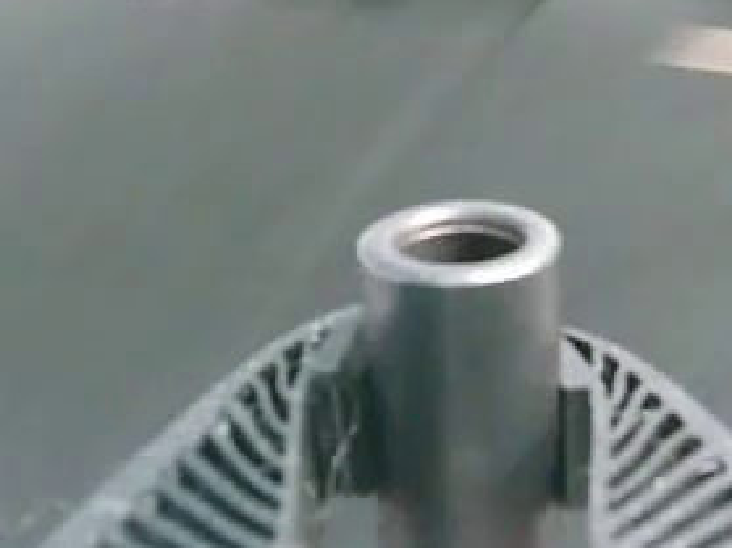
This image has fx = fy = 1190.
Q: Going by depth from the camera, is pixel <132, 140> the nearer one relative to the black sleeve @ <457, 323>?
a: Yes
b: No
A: b
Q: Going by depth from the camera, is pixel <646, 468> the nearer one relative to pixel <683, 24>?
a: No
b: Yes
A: b
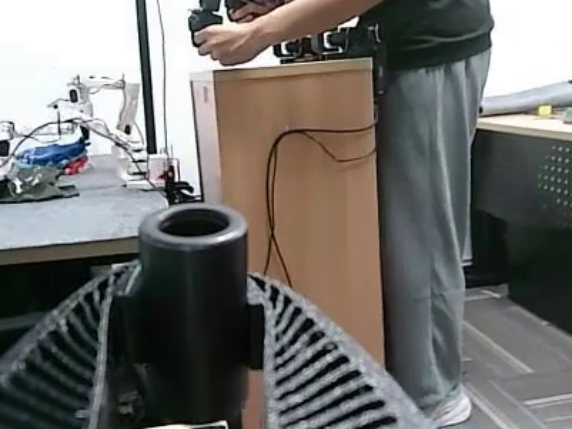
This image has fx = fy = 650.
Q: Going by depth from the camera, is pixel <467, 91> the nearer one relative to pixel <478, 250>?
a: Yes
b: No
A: a
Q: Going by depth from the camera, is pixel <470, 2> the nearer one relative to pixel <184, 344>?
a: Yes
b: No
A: b
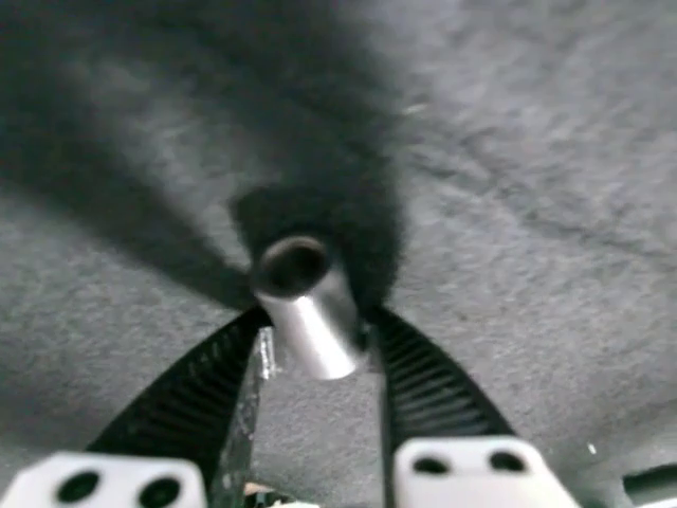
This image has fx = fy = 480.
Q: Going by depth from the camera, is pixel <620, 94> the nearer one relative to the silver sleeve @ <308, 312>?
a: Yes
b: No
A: a
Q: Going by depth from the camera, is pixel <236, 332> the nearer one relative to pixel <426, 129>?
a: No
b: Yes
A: a
